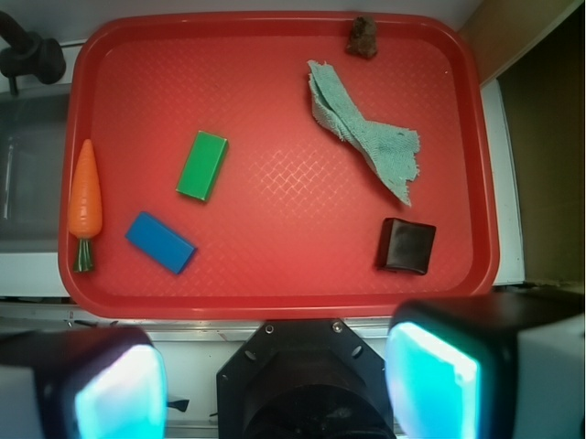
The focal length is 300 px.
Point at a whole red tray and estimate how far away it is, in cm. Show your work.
Pixel: (285, 303)
Edges: (64, 165), (489, 165)
Span in pixels = 489 - 64 = 425 px
Actual span: about 40.1 cm
Depth = focal length * actual span / span in pixels = 300 * 40.1 / 425 = 28.3 cm
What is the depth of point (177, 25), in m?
0.285
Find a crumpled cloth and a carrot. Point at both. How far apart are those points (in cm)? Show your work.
Crumpled cloth: pixel (366, 137), depth: about 27.6 cm
Carrot: pixel (83, 196), depth: about 26.9 cm
Offset in the image plane: about 26.6 cm
Depth offset = 27.6 - 26.9 = 0.7 cm
Straight-line distance = sqrt(offset in the image plane^2 + depth offset^2) = sqrt(26.6^2 + 0.7^2) = 26.6 cm
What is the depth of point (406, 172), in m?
0.281
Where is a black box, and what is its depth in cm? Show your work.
Pixel: (405, 245)
Edges: (378, 242), (430, 252)
Span in pixels = sqrt((430 - 378)^2 + (252 - 242)^2) = 53 px
Actual span: about 4.7 cm
Depth = focal length * actual span / span in pixels = 300 * 4.7 / 53 = 26.6 cm
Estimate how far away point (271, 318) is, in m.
0.263
